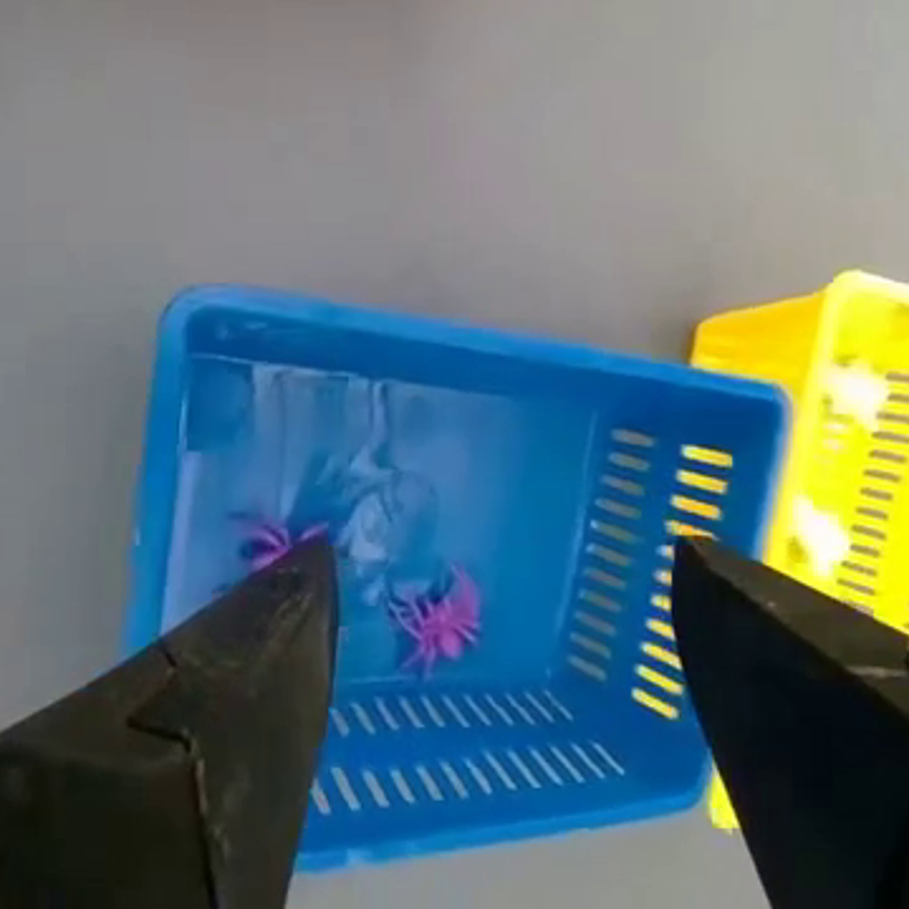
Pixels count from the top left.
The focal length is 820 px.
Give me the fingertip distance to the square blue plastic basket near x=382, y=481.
112 mm.
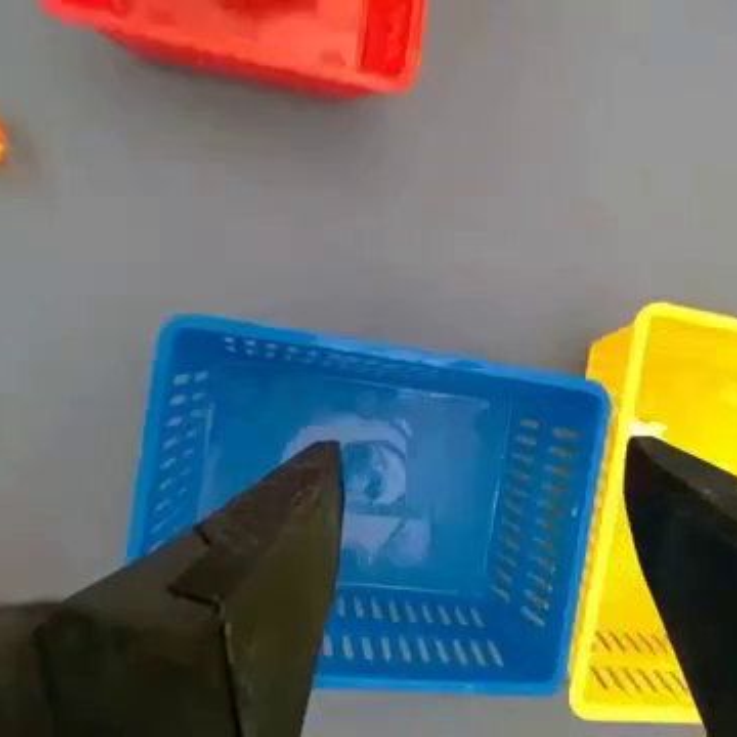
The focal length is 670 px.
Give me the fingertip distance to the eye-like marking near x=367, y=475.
167 mm.
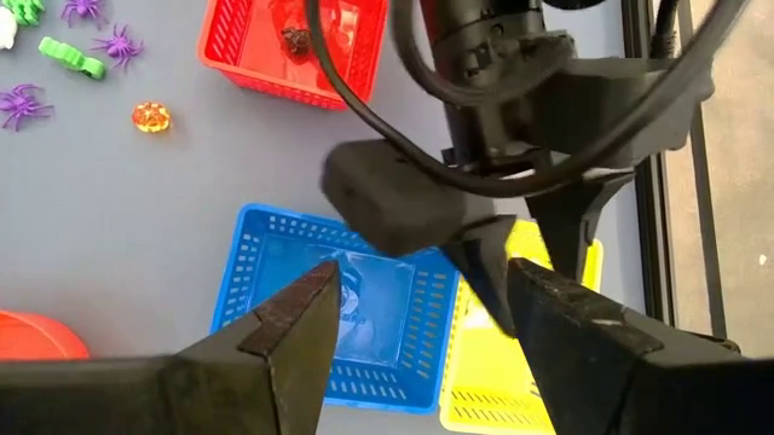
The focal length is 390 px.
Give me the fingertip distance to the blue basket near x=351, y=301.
208 mm.
